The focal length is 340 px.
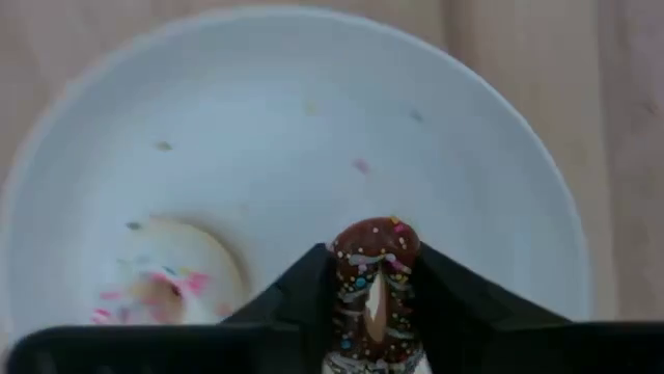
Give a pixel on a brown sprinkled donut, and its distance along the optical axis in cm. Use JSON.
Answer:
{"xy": [376, 259], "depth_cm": 8.5}

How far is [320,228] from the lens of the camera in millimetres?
125

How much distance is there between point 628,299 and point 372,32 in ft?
0.489

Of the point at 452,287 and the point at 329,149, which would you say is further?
the point at 329,149

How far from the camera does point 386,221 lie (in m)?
0.090

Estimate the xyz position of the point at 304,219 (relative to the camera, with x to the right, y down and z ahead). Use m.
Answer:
(-0.011, 0.011, 0.124)

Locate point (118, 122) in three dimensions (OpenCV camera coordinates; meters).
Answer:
(-0.072, -0.023, 0.111)

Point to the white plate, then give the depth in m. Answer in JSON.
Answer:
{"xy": [498, 156], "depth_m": 0.105}

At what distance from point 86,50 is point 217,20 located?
6.2cm

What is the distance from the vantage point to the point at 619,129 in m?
0.121

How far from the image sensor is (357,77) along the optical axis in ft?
0.347

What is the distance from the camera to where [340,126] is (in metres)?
0.113

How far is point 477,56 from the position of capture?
0.116 meters

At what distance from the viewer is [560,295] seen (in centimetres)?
11.1

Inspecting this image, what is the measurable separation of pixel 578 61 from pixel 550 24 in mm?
17

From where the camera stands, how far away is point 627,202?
12.8 cm

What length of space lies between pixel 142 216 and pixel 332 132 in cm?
7.3

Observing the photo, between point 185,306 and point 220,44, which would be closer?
point 220,44

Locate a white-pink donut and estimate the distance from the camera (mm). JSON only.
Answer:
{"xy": [166, 275], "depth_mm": 117}
